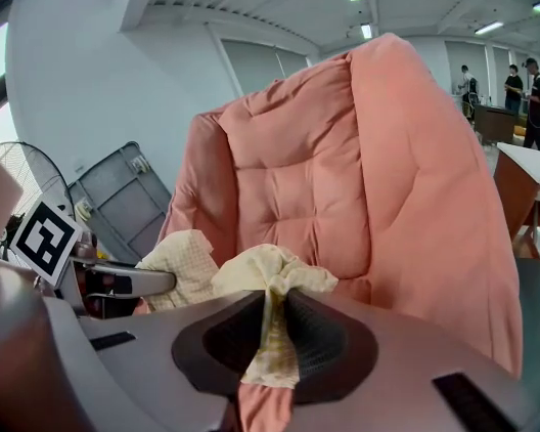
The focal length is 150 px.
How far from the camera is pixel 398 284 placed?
6.50 inches

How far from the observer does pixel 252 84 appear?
206.3 centimetres

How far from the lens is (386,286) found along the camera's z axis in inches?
7.74

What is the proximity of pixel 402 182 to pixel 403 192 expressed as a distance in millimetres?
15

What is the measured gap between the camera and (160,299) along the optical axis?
154 mm

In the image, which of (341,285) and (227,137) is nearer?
(341,285)

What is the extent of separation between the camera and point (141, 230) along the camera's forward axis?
105.3 cm

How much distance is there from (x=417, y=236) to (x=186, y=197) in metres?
0.50

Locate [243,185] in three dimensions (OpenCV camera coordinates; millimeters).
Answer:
(-75, -86, 438)

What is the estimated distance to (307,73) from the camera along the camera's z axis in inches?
10.41

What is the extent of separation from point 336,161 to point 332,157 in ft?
0.04

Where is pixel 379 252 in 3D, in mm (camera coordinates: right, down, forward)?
(196, 67, 239)

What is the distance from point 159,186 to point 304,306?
1.43 meters

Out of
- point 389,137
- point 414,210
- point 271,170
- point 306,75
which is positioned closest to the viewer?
point 414,210

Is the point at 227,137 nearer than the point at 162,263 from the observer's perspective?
No

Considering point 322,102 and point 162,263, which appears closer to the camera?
point 162,263

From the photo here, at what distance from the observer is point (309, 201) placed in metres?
0.36

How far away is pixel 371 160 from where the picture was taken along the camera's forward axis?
24.4cm

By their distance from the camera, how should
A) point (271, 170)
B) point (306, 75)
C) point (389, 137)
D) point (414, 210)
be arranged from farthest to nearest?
point (271, 170), point (306, 75), point (389, 137), point (414, 210)

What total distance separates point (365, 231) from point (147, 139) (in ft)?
5.67

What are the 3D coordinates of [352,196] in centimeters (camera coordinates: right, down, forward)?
(16.7, -4.0, 28.9)

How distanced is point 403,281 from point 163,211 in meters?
1.48

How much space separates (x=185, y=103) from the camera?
1.33 meters
